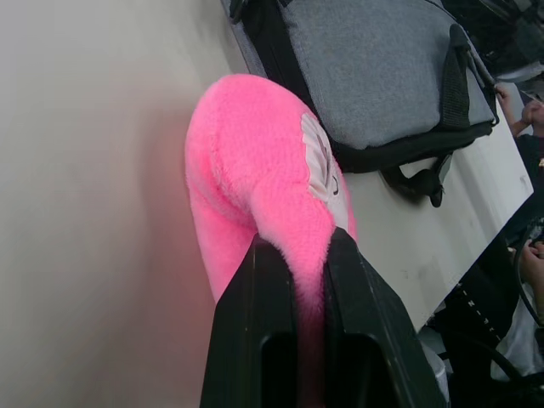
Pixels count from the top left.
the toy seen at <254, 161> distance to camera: 9 cm
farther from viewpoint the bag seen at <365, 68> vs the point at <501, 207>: the point at <501, 207>
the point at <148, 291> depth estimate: 11 cm
